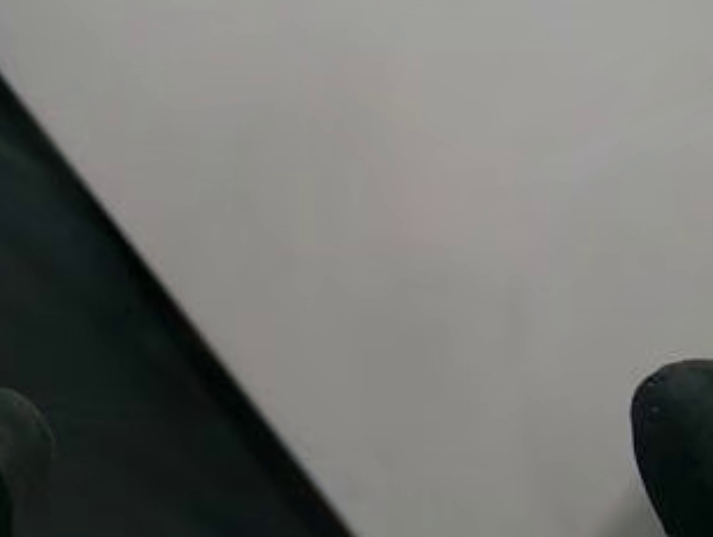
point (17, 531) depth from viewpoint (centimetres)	8.7
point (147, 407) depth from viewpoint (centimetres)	32.1
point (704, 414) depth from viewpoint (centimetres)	9.3
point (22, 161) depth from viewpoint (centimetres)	44.8
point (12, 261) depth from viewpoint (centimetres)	37.0
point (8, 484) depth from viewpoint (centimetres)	8.5
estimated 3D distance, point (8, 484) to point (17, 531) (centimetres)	0.6
